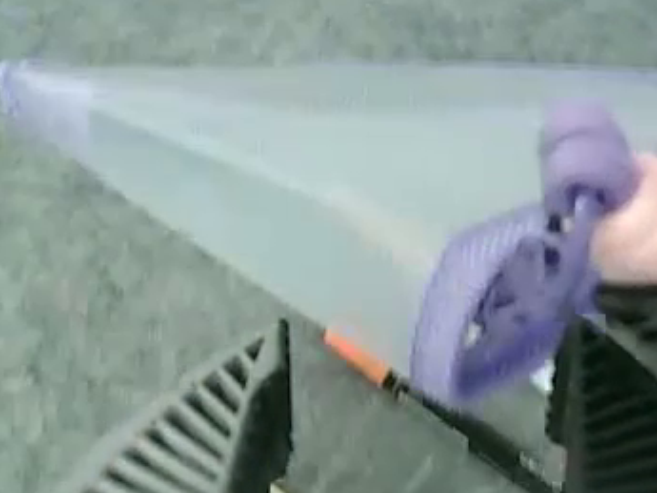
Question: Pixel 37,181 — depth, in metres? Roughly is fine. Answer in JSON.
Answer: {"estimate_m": 0.33}

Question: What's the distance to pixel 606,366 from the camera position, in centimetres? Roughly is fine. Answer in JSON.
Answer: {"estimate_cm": 11}

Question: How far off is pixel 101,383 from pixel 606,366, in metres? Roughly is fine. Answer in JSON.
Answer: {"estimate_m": 0.22}

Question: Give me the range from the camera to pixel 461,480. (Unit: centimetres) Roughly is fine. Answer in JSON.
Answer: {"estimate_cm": 28}

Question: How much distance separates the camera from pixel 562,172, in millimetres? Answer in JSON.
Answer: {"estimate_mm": 102}

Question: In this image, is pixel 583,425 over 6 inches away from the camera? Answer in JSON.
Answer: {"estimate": false}

